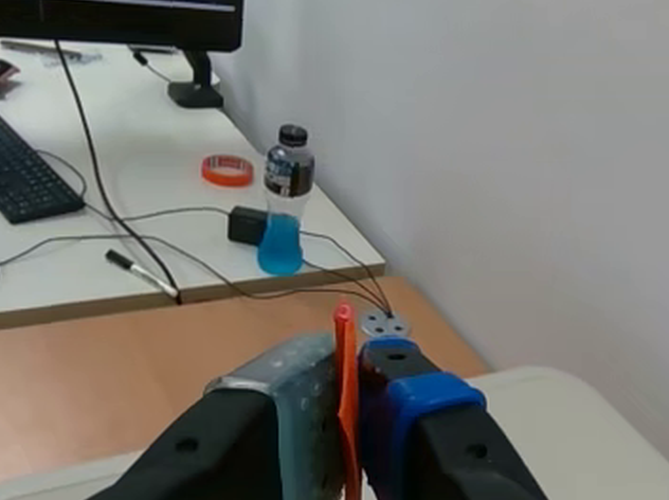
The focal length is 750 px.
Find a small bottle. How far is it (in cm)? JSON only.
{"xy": [290, 163], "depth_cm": 101.4}
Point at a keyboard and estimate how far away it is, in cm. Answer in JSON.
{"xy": [8, 171], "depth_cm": 116.0}
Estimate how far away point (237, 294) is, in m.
1.073
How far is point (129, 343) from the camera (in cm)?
94.0
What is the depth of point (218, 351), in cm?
96.5
